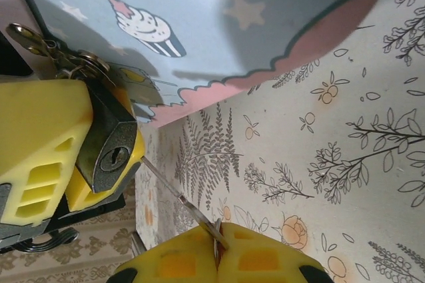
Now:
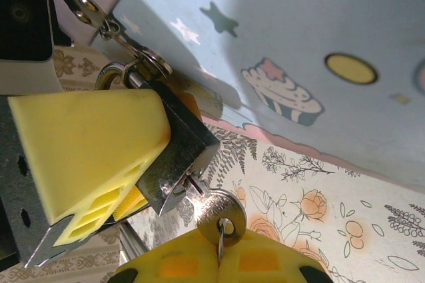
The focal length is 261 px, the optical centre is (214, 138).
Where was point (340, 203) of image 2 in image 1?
[321, 234]
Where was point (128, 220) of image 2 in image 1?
[136, 230]
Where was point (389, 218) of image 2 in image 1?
[374, 259]
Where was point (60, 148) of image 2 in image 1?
out of view
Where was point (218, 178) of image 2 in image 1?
[207, 195]
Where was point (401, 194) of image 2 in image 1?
[386, 230]
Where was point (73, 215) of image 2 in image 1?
moved
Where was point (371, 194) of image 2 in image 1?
[353, 226]
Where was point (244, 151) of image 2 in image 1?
[228, 167]
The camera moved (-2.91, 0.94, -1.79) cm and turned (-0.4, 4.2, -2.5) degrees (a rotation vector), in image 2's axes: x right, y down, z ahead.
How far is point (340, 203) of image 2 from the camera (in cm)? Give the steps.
Same point in image 1: (321, 234)
Lens distortion: small
With the camera's turn undone = (321, 234) rotated by (0.4, -4.2, 2.5) degrees = (295, 234)
Disparity in x = 295 − 340 = -45 px
Pixels from centre = 295 − 214 = 81 px
Depth = (focal length × move right − pixels from centre × move ahead) ÷ disparity = (261 × (-2.91) − 81 × (-1.79)) ÷ (-45) = (-759.51 − (-144.99)) ÷ (-45) = -614.52 ÷ (-45) = 13.7 cm
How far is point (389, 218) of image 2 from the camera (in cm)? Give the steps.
Same point in image 1: (374, 259)
Lens distortion: small
With the camera's turn undone = (374, 259) rotated by (0.4, -4.2, 2.5) degrees = (343, 258)
Disparity in x = 343 − 389 = -46 px
Pixels from centre = 343 − 214 = 129 px
Depth = (focal length × move right − pixels from centre × move ahead) ÷ disparity = (261 × (-2.91) − 129 × (-1.79)) ÷ (-46) = (-759.51 − (-230.91)) ÷ (-46) = -528.6 ÷ (-46) = 11.5 cm
